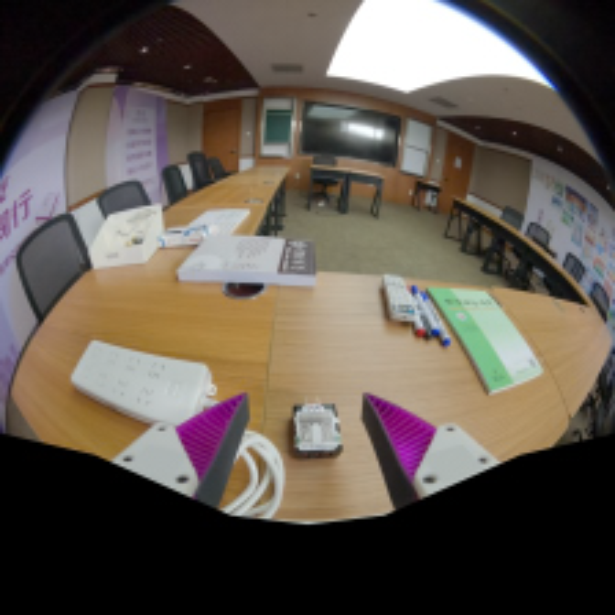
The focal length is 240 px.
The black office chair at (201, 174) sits 206.0 centimeters from the camera.
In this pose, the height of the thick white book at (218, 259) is 2.7 centimeters.
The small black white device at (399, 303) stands 2.6 centimeters high.
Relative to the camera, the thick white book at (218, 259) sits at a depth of 47.3 centimeters.
